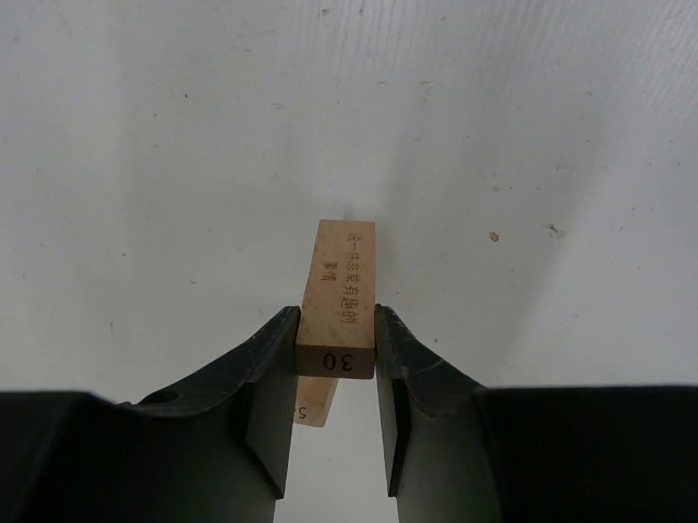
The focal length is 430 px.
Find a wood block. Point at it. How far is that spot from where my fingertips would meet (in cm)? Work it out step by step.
Where the fingertips would meet: at (335, 314), depth ≈ 14.9 cm
Wood block: at (335, 342), depth ≈ 13.0 cm
Ahead = object depth − fingertip depth = 13.0 − 14.9 = -1.9 cm
Right of the fingertips ≈ 0.1 cm
Down from the fingertips ≈ 0.7 cm
Distance = √(ahead² + right² + down²) = √((-1.9)² + 0.1² + 0.7²) = 2.0 cm
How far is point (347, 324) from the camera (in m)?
0.137
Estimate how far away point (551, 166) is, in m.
0.188
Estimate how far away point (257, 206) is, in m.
0.224
